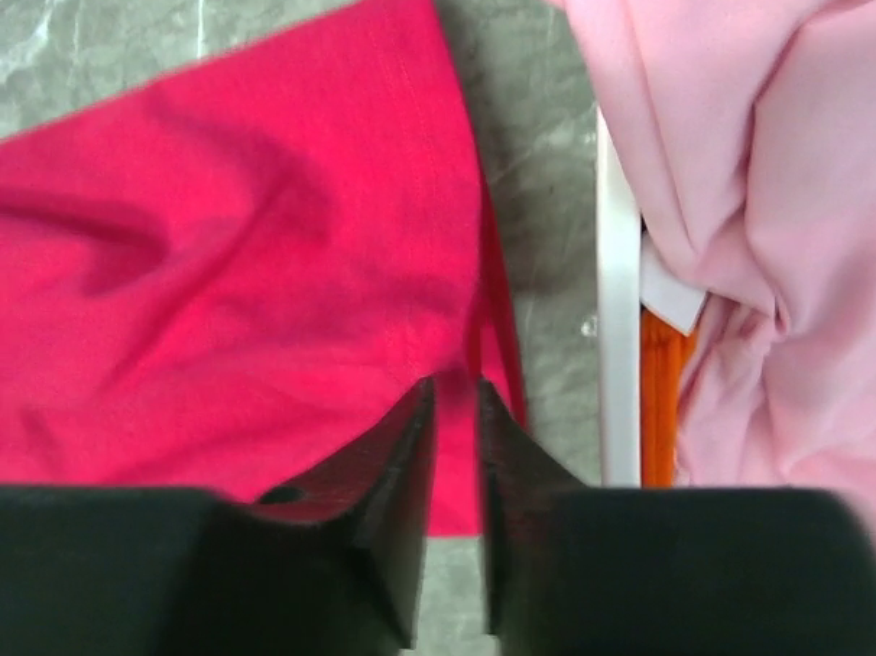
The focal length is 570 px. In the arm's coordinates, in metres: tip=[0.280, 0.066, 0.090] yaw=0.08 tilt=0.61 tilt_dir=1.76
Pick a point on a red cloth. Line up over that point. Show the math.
Red cloth: pixel (249, 244)
Spot straight below the gripper: (475, 324)
Error right in the picture ≈ -0.087 m
Error up in the picture ≈ 0.028 m
Picture right, in the arm's axes = (cos(yaw), sin(yaw)) = (cos(0.08), sin(0.08)) = (0.997, 0.080)
Picture up, in the arm's axes = (-sin(yaw), cos(yaw)) = (-0.080, 0.997)
Move = error right × picture right + error up × picture up = -0.087 × (0.997, 0.080) + 0.028 × (-0.080, 0.997) = (-0.089, 0.021) m
New position = tip + move = (0.280, 0.066) + (-0.089, 0.021) = (0.191, 0.087) m
Length of the move = √((-0.089)² + 0.021²) = 0.091 m
Lined up to begin with (within 0.02 m)? 0.091 ≥ 0.02, so no
